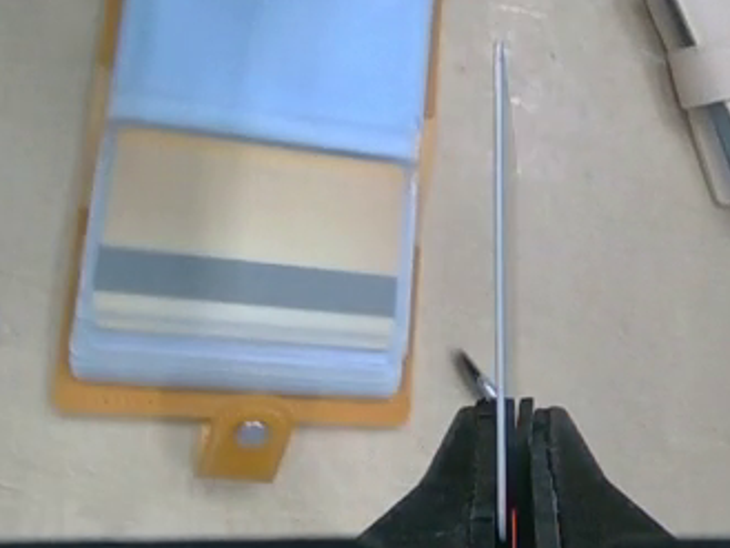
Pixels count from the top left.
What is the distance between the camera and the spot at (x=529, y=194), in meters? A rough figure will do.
About 0.33 meters
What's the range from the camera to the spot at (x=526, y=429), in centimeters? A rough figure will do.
About 13 centimeters
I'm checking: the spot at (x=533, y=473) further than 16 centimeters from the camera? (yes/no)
No
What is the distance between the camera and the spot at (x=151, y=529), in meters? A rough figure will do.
About 0.30 meters
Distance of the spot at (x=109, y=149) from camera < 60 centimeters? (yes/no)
Yes
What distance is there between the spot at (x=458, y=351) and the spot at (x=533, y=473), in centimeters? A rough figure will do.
About 21 centimeters
